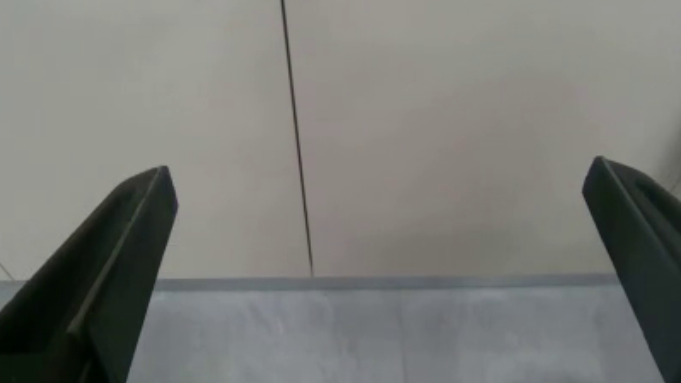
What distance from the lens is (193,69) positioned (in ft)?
1.495

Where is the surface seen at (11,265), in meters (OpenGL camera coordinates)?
(-0.385, -0.087, -0.651)

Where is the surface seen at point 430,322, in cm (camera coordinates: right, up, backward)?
(12.1, -17.7, -75.7)

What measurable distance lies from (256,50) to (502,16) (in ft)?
0.625

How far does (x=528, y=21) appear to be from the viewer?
0.431m

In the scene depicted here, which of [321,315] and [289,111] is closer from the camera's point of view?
[289,111]

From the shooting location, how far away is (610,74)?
0.469 meters

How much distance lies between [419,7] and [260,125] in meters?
0.171

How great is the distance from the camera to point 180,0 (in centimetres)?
41.3

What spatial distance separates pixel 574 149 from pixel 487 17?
17.7 cm

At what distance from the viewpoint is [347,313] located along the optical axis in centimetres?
76.3

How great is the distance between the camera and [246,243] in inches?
24.72

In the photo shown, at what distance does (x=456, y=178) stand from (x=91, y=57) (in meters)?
0.344

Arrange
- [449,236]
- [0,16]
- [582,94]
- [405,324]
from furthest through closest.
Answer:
[405,324]
[449,236]
[582,94]
[0,16]

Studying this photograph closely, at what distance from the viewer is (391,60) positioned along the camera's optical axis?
45.4 cm

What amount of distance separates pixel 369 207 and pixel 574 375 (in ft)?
1.205

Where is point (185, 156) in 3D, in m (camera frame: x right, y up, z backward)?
(-0.146, 0.033, -0.528)

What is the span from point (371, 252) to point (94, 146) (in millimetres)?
311

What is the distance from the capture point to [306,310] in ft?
2.512

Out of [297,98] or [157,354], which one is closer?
[297,98]

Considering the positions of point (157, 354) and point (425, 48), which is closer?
point (425, 48)

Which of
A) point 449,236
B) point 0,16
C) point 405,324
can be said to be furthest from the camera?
point 405,324

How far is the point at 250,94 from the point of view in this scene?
47.6cm
